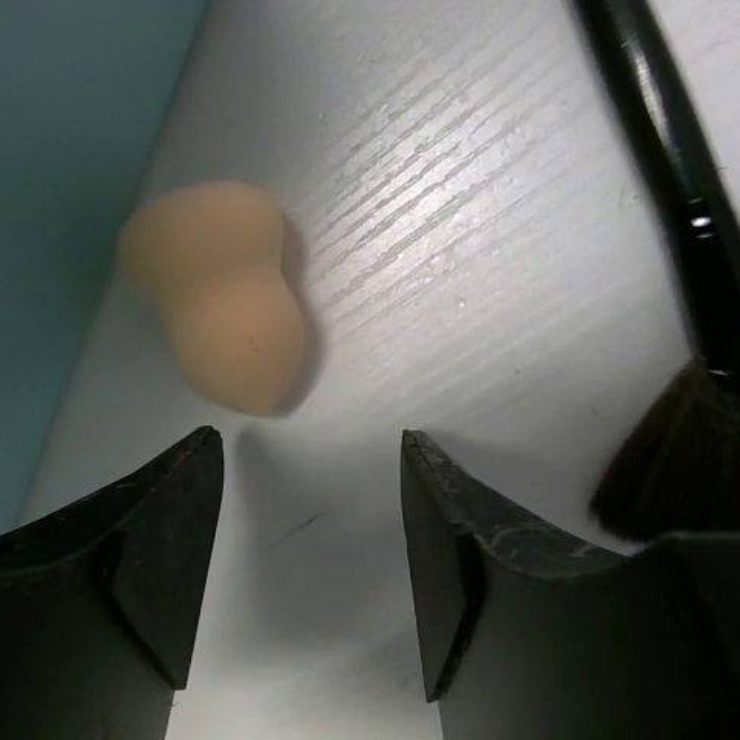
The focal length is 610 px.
If the gripper's lateral error is its position minus the black flared brush at (713, 264)'s, with rightward positive in the camera view, is that error positive or negative?
negative

The beige egg-shaped sponge at (219, 301) lands on which side, right or left, if the image is flipped top-to-bottom?
left

Would lifting the black flared brush at (713, 264) straight up in the picture leave it on the right side of the image?
yes

